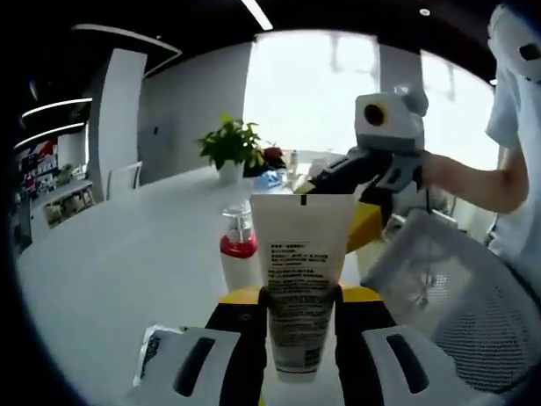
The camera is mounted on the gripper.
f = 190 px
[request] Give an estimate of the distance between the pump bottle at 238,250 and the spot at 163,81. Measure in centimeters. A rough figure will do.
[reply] 337 cm
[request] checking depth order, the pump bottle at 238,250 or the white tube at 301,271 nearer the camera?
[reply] the white tube
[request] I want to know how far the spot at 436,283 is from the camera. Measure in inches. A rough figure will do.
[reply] 6 in
